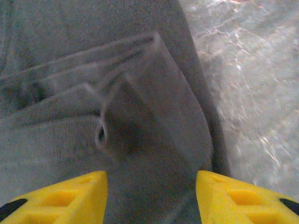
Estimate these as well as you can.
[INFO] alignment offset from the tool axis to the charcoal-brown t-shirt at x=70, y=136: left by 5 centimetres, up by 1 centimetre
[INFO] gripper approach distance the charcoal-brown t-shirt at x=70, y=136: 2 centimetres
